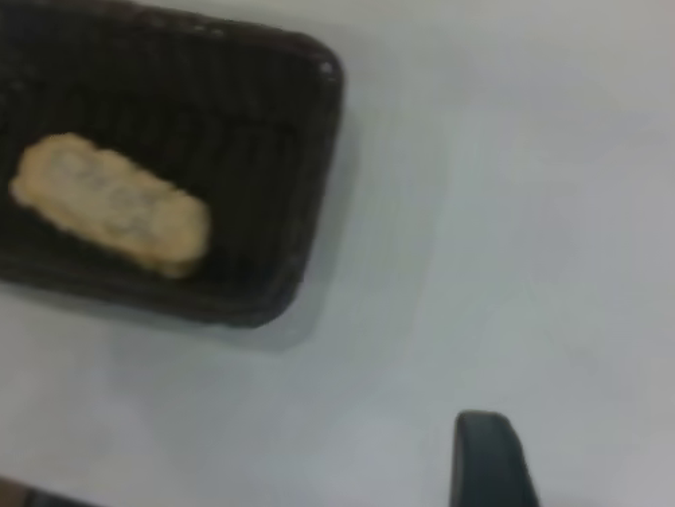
(1) Estimate the camera's range to the bread at column 112, row 203.
Solution: around 56 cm
(2) Say which is more distant from the camera: point column 499, row 71 or point column 318, row 82.
Solution: point column 499, row 71
(3) I'd like the distance from the camera to the basket at column 285, row 140.
Solution: around 61 cm
(4) Distance of point column 94, row 244 from the lens?
Solution: around 59 cm
